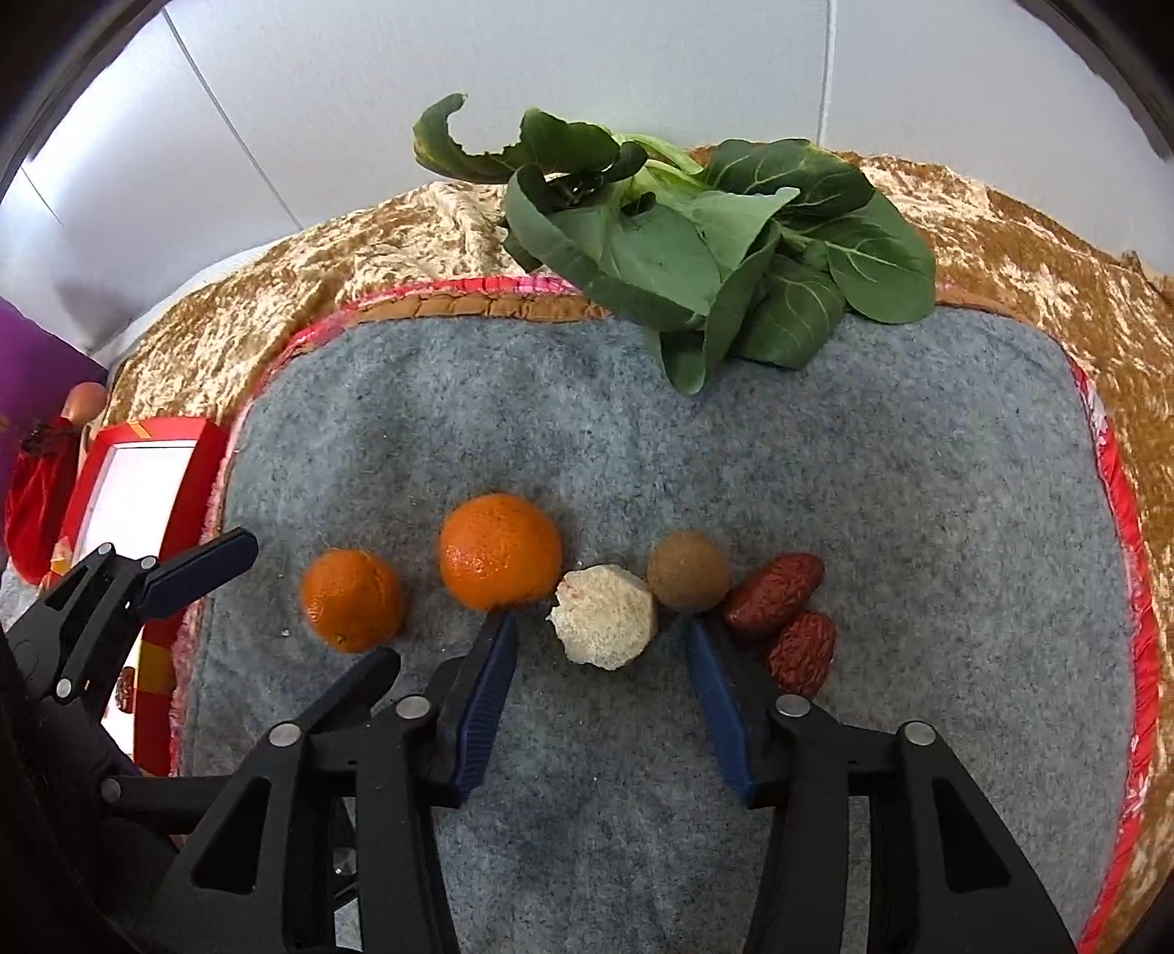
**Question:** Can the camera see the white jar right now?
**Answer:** No.

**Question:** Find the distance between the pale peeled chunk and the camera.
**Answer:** 110 mm.

